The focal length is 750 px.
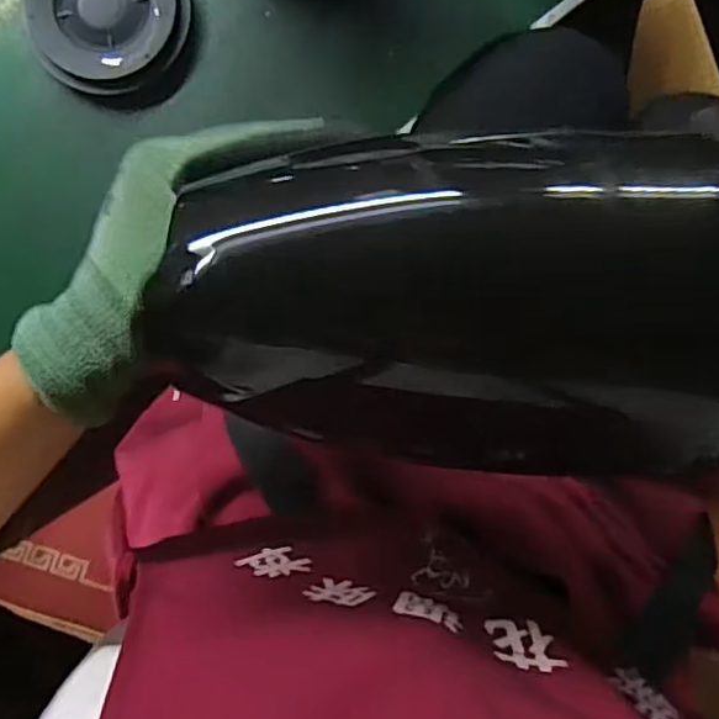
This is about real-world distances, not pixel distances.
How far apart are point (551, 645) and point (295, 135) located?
222 millimetres

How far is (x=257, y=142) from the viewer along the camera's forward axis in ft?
0.954

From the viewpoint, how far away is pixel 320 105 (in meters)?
0.564

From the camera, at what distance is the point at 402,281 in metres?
0.319

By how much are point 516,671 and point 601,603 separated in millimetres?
187

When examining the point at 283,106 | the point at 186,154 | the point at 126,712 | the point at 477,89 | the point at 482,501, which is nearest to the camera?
the point at 126,712

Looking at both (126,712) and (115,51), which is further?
(115,51)

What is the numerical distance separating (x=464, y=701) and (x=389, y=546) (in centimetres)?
12.1

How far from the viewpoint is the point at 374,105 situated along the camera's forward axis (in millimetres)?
566

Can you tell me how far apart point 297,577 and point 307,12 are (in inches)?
16.70

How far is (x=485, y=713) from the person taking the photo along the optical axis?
23.4 cm

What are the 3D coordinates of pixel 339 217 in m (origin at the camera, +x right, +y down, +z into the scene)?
(-0.008, -0.060, 0.308)

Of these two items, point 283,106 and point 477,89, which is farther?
point 283,106

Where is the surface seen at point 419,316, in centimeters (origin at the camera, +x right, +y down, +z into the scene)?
(2.6, -2.0, 32.3)

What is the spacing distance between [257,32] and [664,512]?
1.476ft

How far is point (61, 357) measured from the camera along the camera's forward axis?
0.929 feet

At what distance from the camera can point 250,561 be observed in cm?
33.4

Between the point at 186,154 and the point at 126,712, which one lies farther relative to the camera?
the point at 186,154

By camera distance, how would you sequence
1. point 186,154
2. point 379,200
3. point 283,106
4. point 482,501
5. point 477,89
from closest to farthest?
point 186,154 < point 379,200 < point 482,501 < point 477,89 < point 283,106

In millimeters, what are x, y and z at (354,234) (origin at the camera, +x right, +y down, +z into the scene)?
(-2, -53, 309)

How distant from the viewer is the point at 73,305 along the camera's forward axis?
0.290 meters

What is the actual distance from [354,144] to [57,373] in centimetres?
14.7

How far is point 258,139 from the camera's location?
29.1 centimetres
